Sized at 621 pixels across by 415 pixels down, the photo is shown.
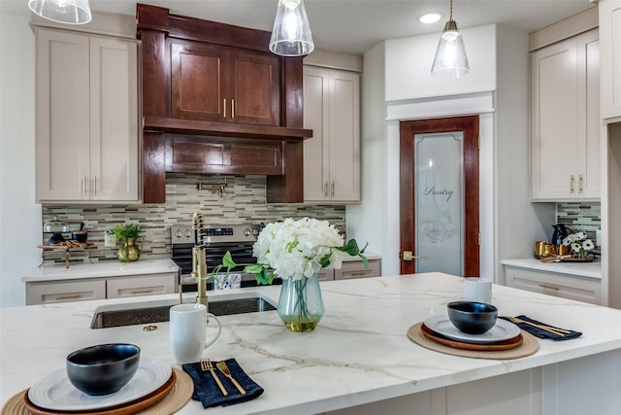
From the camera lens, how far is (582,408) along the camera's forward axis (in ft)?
3.98

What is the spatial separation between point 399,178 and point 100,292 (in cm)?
233

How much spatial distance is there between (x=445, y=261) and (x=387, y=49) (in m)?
1.78

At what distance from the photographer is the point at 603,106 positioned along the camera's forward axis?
2535 millimetres

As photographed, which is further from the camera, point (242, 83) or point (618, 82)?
point (242, 83)

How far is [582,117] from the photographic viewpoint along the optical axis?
9.50ft

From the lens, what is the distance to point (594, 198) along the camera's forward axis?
283 cm

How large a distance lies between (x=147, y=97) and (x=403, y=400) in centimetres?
259

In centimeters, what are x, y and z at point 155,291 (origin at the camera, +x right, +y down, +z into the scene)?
(-104, 56, 276)

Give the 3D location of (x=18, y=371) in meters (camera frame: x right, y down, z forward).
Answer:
(-0.68, 0.38, 0.97)

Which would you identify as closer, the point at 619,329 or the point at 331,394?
the point at 331,394

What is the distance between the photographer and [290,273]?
46.4 inches

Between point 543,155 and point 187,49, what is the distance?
9.12 feet

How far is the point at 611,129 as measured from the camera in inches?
99.6

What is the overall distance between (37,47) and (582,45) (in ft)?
12.1

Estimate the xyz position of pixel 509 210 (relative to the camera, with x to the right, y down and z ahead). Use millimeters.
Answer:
(1513, 22, 3125)

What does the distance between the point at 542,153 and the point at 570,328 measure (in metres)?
2.23

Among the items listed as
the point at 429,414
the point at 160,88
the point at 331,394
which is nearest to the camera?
the point at 331,394

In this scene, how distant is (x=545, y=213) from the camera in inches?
130

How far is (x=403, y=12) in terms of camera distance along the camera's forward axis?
114 inches

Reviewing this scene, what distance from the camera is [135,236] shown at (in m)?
3.06

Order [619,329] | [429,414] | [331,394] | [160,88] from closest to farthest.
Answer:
[331,394], [429,414], [619,329], [160,88]
